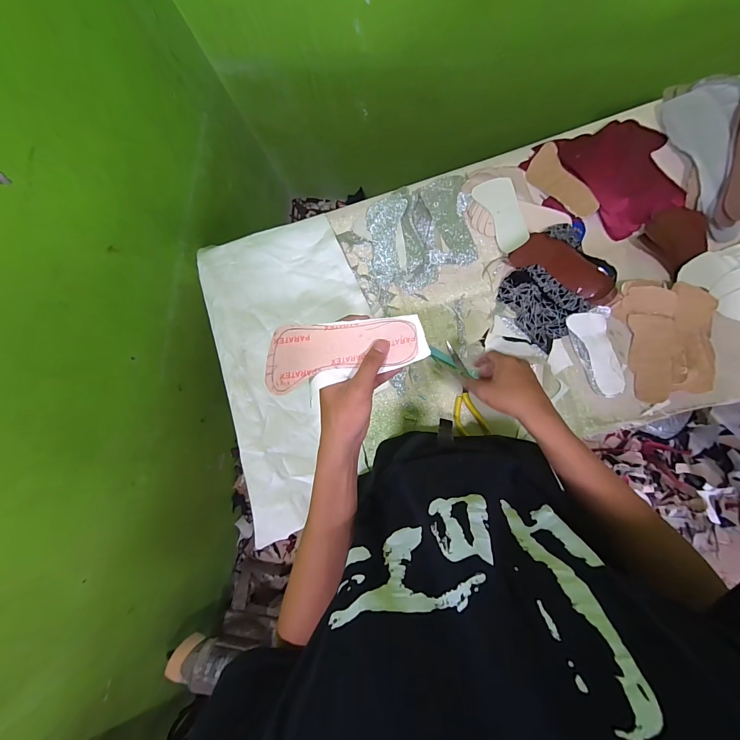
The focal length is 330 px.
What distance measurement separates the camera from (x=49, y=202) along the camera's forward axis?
59.2cm

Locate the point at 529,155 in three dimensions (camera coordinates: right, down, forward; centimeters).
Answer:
(33.0, -44.4, 68.3)

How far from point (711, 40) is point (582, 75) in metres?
0.28

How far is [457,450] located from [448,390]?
26.4cm

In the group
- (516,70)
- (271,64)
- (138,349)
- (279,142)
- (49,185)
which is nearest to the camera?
(49,185)

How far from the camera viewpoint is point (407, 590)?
26.0 cm

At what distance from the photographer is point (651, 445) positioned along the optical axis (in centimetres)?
127.8

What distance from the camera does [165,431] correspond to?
0.95 m

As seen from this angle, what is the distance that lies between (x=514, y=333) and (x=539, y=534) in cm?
45.3

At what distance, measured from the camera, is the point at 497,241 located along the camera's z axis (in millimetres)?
683

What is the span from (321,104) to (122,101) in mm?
594

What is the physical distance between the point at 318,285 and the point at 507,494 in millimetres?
559

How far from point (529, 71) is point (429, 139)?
34.9 cm

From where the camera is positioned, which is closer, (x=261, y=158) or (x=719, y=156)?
(x=719, y=156)

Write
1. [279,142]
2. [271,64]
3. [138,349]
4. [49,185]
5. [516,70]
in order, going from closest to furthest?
[49,185]
[138,349]
[271,64]
[516,70]
[279,142]

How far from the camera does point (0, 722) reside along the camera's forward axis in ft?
2.01

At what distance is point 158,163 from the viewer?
2.671ft

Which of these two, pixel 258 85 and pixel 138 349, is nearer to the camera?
pixel 138 349

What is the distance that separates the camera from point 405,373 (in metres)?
0.69

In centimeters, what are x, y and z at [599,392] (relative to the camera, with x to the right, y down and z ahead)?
(44.2, 4.3, 63.7)

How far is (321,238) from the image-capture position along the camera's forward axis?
73.6 centimetres

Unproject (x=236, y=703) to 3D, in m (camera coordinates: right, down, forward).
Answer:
(-0.112, 0.280, 0.277)

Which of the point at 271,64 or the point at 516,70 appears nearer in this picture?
the point at 271,64
